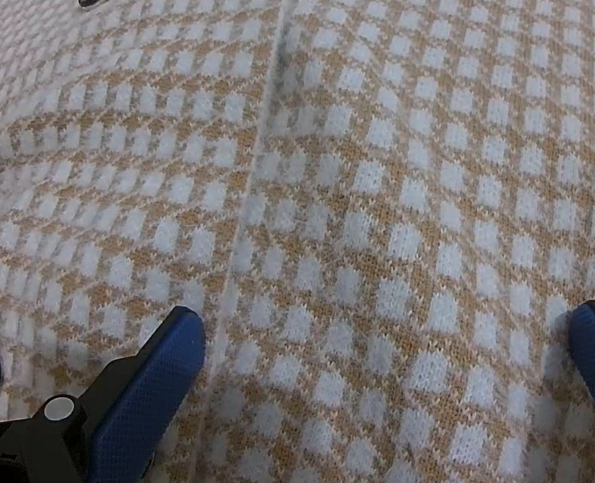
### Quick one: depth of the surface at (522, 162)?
About 118 millimeters.

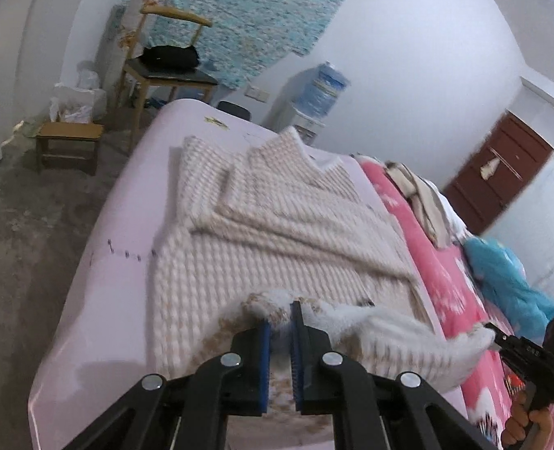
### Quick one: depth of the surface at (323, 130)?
About 1873 millimeters.

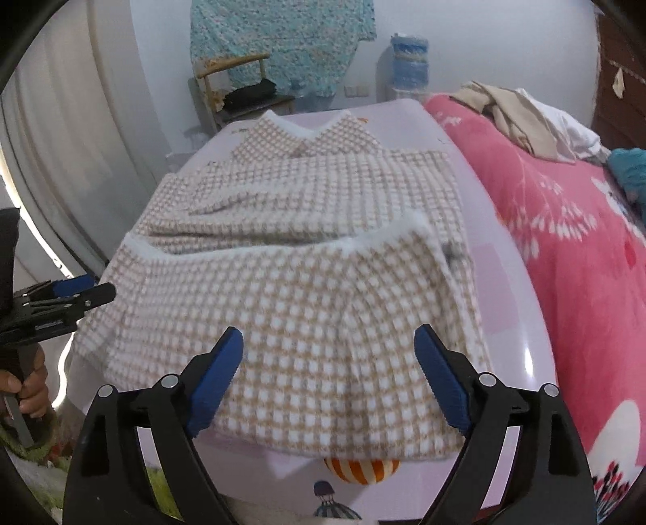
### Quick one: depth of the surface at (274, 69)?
About 1296 millimeters.

